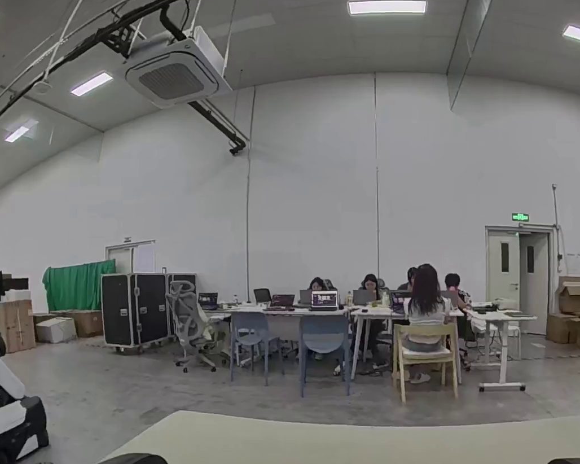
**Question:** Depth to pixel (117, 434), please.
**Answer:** 199.0 centimeters

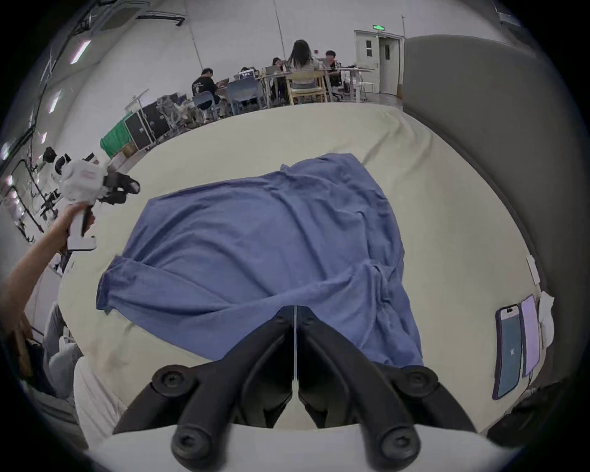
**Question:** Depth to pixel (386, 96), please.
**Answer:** 368.8 centimeters

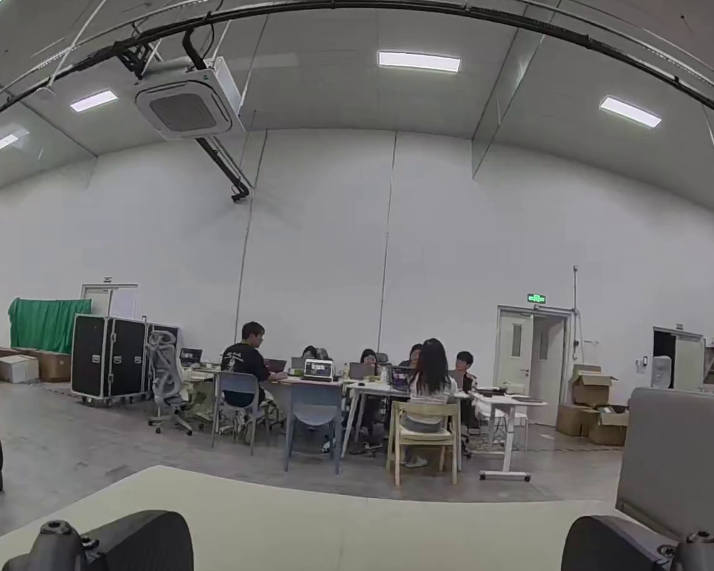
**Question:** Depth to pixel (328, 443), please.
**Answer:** 364.0 centimeters

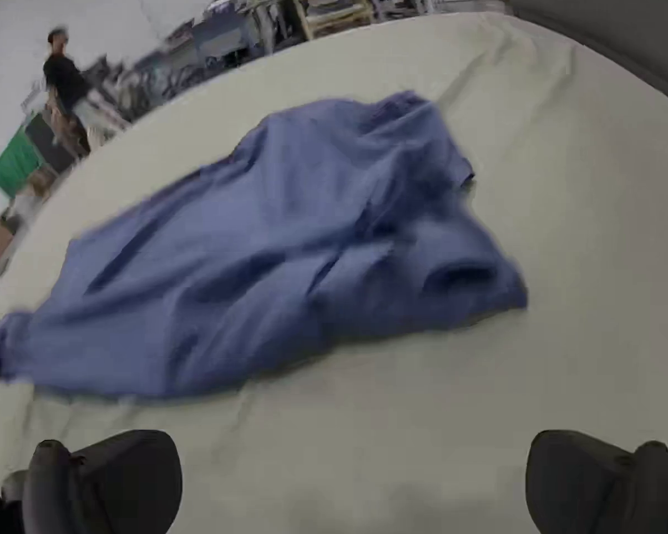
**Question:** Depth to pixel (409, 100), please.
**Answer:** 35.1 centimeters

